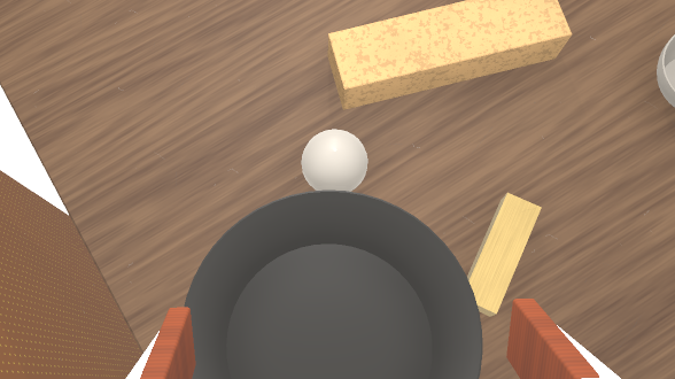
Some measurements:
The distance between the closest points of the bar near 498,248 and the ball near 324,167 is 114 millimeters.
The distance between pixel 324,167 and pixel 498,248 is 160 millimeters.
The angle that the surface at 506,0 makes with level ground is 0°.
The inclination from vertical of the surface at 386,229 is 7°.
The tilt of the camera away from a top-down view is 19°.
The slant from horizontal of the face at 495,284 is 0°.
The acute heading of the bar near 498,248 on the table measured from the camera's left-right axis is 64°.
